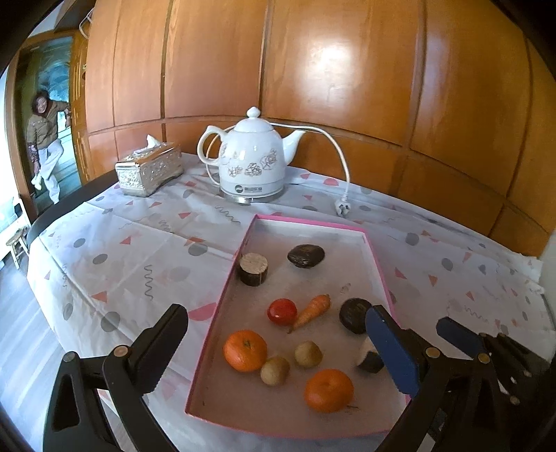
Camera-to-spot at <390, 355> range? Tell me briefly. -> Somewhere near 0.073 metres.
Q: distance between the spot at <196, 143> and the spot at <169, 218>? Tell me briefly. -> It comes to 0.354 metres.
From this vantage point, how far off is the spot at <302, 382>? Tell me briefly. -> The depth is 0.163 metres.
